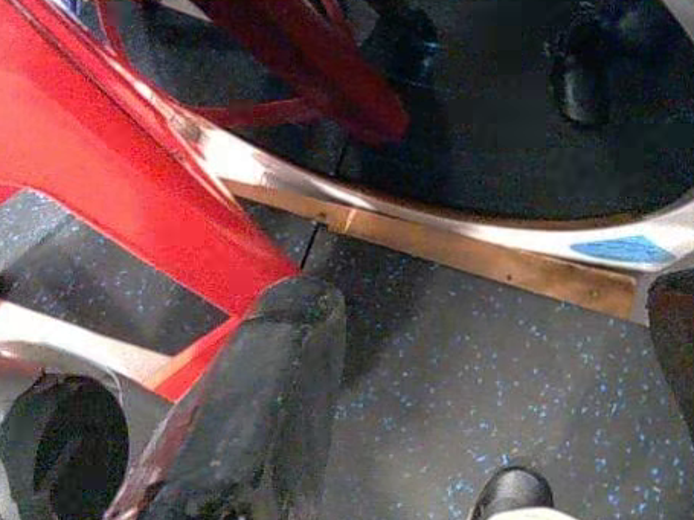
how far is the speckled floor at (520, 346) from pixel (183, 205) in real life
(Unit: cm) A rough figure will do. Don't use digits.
thirty-seven centimetres

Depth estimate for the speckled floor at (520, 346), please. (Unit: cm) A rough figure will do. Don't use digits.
sixty-two centimetres

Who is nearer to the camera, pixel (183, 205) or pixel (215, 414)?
pixel (215, 414)

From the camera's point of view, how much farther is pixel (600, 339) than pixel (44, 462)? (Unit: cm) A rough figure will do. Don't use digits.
twenty-nine centimetres

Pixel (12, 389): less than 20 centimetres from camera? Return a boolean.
false

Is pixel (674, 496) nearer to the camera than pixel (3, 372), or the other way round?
pixel (3, 372)

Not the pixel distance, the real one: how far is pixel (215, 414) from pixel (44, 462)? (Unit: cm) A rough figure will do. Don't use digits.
twenty-nine centimetres

